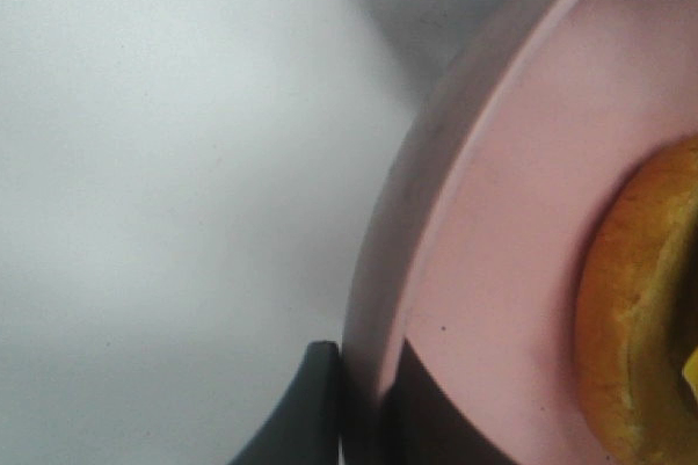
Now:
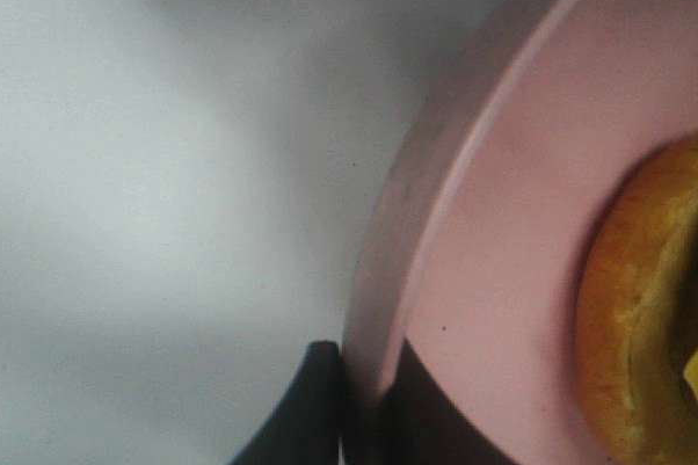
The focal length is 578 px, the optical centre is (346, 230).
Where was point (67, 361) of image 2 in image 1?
[332, 296]
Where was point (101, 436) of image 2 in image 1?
hidden
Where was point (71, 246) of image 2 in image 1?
[338, 212]
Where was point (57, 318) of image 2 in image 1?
[329, 264]
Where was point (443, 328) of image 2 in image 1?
moved
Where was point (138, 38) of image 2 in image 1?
[376, 63]
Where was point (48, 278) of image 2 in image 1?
[325, 236]
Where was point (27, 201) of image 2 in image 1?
[314, 181]
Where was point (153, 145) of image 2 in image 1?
[382, 138]
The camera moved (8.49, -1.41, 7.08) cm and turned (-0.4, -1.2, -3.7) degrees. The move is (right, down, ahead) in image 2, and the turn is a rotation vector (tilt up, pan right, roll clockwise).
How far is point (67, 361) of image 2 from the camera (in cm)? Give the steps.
Match in image 1: (332, 296)
Lens distortion: small
Corrected for the turn = (332, 296) rotated by (0.4, 1.2, 3.7) degrees = (340, 291)
Parallax in x = 340 − 67 = 273 px
Pixels from centre = 340 − 346 = -6 px
Depth = (focal length × move right − pixels from centre × move ahead) ÷ parallax = (578 × 8.49 − (-6) × 7.08) ÷ 273 = (4907.22 − (-42.48)) ÷ 273 = 4949.7 ÷ 273 = 18.1 cm
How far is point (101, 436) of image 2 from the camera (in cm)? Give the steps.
Match in image 1: hidden, so can't triangulate
Depth ≈ 19.6 cm
